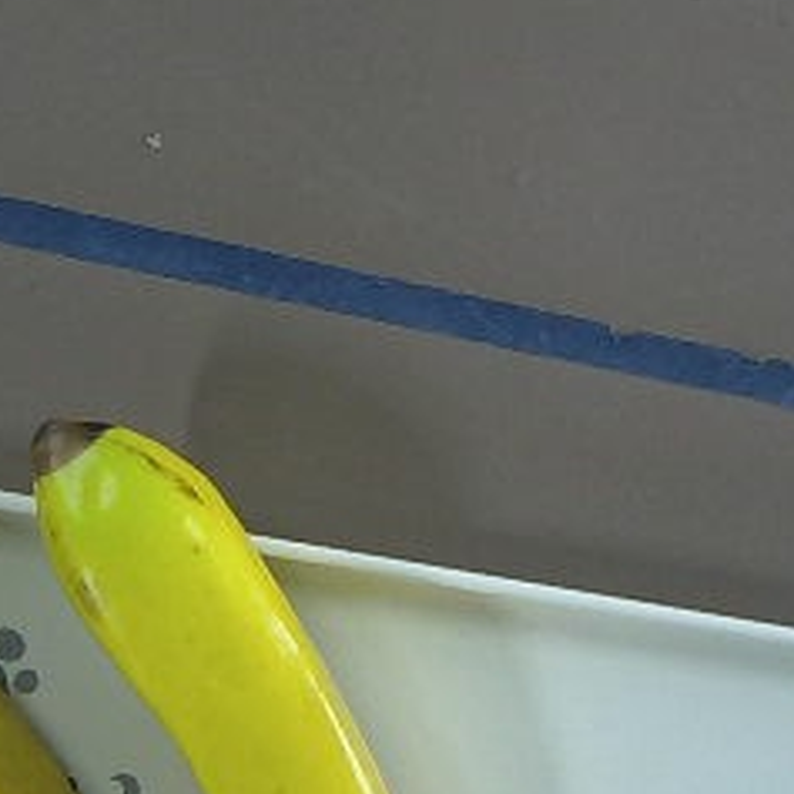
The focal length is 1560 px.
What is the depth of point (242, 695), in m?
0.294
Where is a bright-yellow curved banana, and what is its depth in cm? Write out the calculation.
Location: (169, 581)
Edge pixels: (177, 742), (321, 663)
Apparent size = √((321 - 177)² + (742 - 663)²) = 164 px
Actual size ≈ 3.0 cm
Depth = focal length · actual size / apparent size = 1560 · 3.0 / 164 = 28.5 cm
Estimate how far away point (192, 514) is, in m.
0.293
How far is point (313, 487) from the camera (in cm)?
33.9
